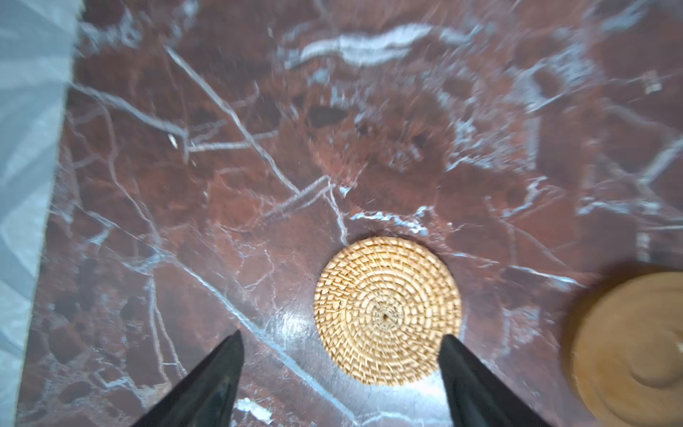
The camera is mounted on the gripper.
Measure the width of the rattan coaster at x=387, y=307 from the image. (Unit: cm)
approx. 10.5 cm

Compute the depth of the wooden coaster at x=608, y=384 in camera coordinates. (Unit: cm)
approx. 15.9 cm

